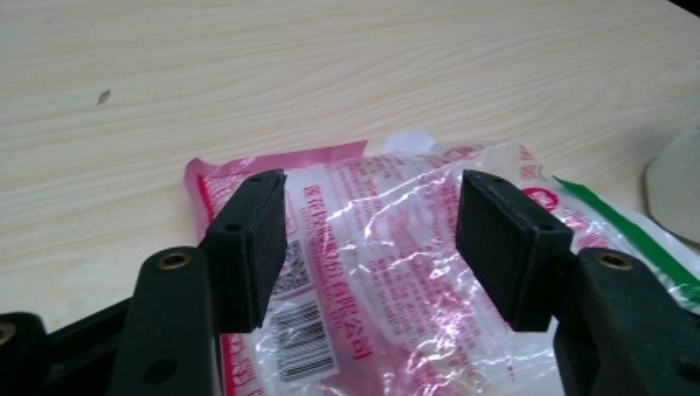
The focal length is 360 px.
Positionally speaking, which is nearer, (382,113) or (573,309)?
(573,309)

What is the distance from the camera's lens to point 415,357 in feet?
0.483

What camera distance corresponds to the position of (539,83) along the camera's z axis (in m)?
0.325

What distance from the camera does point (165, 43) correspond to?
11.21 inches

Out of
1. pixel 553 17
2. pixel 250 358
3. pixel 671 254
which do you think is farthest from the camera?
pixel 553 17

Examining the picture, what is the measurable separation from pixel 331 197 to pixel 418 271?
54 mm

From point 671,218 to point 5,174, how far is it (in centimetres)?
39.6

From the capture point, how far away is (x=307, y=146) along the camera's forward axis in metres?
0.239

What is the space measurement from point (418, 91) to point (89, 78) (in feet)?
0.794

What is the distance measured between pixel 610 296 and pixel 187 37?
0.329 m

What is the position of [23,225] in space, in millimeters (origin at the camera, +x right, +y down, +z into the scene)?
(-166, 14, 181)

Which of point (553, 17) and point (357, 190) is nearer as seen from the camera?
point (357, 190)

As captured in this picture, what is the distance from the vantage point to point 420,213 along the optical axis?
175 millimetres

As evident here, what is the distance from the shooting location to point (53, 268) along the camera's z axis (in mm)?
170

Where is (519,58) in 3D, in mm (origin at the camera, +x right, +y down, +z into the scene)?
(165, -136, 347)

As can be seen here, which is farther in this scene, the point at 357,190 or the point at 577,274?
the point at 357,190

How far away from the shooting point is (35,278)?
0.548 feet

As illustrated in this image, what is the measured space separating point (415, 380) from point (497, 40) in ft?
1.126

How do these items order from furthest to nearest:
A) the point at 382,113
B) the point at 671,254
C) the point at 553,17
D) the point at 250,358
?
1. the point at 553,17
2. the point at 382,113
3. the point at 671,254
4. the point at 250,358

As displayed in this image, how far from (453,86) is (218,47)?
197mm

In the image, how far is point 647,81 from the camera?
13.95 inches

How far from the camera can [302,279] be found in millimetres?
162

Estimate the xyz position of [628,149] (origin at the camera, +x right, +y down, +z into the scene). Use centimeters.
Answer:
(22.3, -3.9, 28.5)
